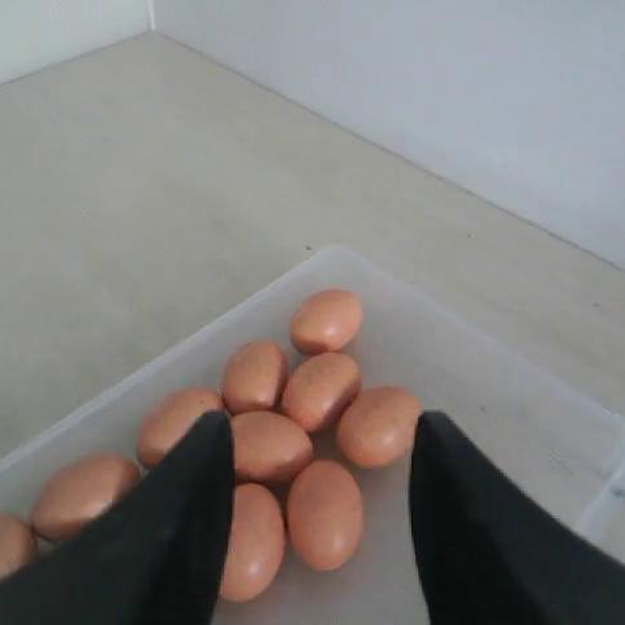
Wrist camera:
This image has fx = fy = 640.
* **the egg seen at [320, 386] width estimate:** 3.9 cm
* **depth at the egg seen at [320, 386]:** 39.3 cm
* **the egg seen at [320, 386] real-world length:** 5.5 cm
